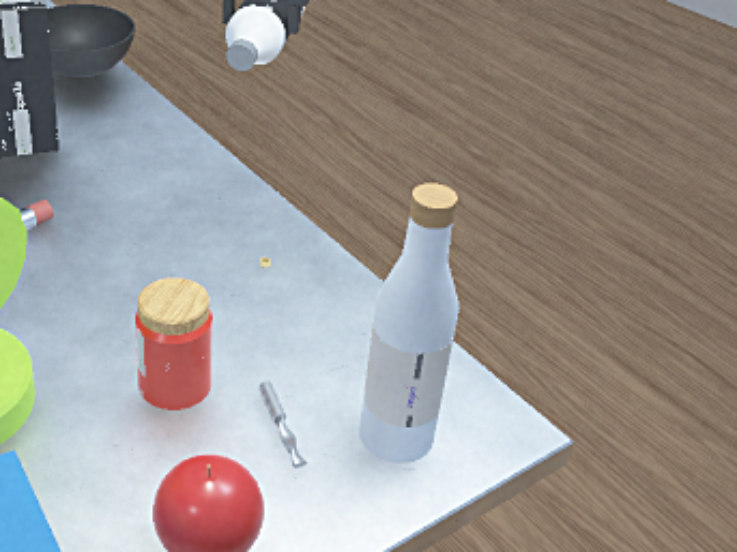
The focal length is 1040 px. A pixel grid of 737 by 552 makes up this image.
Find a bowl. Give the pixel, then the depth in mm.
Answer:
(84, 35), 1312 mm

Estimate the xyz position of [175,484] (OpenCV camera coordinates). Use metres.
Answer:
(-0.130, 0.140, 0.698)

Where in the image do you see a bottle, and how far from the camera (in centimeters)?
(258, 26), 105.7 centimeters

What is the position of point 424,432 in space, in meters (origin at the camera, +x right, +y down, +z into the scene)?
(0.042, 0.120, 0.809)

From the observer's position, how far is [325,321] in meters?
0.946

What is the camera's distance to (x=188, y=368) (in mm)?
808

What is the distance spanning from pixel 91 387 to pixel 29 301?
0.422ft

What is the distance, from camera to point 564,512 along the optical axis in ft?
6.058

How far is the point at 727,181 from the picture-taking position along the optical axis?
9.105ft

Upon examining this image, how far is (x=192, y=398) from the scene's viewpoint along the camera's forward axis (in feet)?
2.727

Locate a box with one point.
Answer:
[9, 74]

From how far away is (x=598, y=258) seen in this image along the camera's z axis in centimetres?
244.8

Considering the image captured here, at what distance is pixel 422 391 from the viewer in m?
0.777

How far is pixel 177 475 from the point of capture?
0.704m

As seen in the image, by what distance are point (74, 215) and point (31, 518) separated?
41.0cm
